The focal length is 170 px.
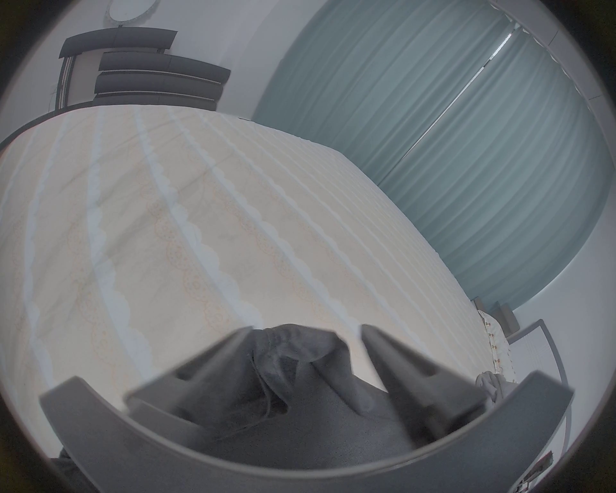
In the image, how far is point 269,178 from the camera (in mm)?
258

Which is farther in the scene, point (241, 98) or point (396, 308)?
point (241, 98)

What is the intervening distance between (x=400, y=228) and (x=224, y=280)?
63.9 cm

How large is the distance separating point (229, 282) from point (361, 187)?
0.62 metres

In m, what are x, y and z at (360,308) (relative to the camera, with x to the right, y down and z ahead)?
(0.063, 0.074, 0.186)

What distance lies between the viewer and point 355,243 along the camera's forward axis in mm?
280

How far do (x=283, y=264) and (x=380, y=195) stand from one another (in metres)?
0.76

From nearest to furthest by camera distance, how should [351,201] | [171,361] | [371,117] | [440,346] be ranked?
1. [171,361]
2. [440,346]
3. [351,201]
4. [371,117]

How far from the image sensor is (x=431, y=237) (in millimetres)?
1116

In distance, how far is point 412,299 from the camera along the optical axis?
278mm

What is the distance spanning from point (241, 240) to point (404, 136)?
138.9 cm

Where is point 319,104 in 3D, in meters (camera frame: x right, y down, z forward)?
(0.111, -1.266, 1.202)

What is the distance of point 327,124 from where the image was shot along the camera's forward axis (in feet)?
4.08

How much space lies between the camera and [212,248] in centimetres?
13.2

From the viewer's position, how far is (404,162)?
105.1 cm

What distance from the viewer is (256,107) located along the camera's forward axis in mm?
1552

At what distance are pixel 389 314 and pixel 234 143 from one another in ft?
1.31

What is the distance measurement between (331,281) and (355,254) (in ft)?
0.29

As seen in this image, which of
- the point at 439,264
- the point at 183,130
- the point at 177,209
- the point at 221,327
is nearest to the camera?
the point at 221,327

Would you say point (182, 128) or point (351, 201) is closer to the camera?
point (182, 128)

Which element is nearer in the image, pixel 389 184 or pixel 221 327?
pixel 221 327

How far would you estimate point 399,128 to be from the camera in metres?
0.97

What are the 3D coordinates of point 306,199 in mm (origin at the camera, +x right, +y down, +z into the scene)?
(-1, -82, 284)
